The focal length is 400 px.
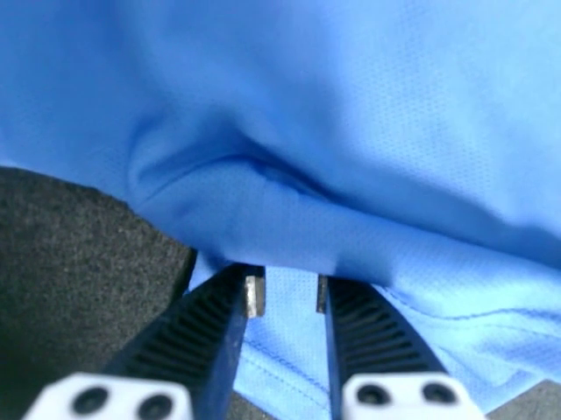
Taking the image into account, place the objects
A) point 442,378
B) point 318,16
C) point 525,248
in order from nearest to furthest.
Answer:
point 442,378
point 318,16
point 525,248

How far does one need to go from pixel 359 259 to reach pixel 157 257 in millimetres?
68

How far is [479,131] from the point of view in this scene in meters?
0.114

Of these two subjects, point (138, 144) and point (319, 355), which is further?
point (319, 355)

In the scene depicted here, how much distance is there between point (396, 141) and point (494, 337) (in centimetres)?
7.5

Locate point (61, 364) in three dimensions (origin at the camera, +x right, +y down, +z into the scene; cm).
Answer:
(-8.1, 6.1, 15.2)

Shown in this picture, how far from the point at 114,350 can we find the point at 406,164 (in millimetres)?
124

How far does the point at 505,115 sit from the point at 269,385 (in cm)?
12.2

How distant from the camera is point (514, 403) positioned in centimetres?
16.0

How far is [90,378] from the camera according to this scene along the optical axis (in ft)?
0.246

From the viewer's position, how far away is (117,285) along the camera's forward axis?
14.0 centimetres

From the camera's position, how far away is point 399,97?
0.110m

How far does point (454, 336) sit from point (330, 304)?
5.5 centimetres

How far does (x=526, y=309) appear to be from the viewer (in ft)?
0.420

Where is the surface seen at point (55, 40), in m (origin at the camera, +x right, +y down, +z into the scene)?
(-0.059, -0.044, 0.107)

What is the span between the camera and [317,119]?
0.113 m

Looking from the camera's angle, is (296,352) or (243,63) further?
(296,352)

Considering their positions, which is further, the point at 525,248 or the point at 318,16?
the point at 525,248

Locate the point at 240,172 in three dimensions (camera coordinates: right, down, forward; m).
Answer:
(-0.011, -0.009, 0.116)

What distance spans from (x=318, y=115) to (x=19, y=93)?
0.084 meters

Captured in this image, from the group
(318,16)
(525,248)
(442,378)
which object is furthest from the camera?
(525,248)

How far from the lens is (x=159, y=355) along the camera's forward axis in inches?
3.38

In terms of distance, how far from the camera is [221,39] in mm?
107
